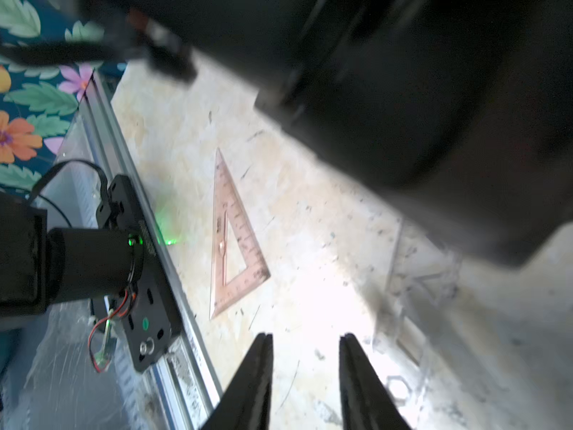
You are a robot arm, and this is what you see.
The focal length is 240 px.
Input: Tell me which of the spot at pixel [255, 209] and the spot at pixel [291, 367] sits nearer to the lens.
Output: the spot at pixel [291, 367]
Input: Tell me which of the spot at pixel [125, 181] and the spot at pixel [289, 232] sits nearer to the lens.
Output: the spot at pixel [289, 232]
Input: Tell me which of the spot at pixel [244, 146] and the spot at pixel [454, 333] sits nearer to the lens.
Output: the spot at pixel [454, 333]
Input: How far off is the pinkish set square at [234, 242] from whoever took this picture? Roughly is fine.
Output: 20 cm
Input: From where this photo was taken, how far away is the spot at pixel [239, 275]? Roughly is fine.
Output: 19 cm
